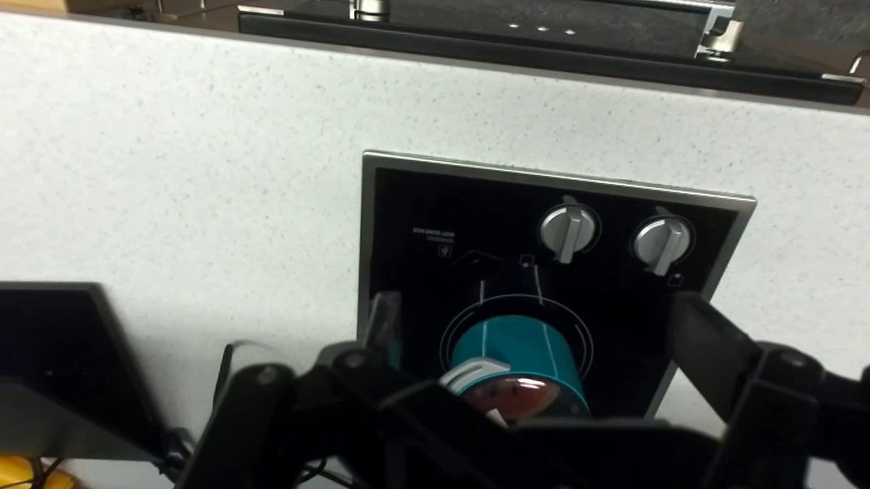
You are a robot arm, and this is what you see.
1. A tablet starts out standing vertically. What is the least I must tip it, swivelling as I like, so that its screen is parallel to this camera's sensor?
58°
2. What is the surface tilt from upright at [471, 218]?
89°
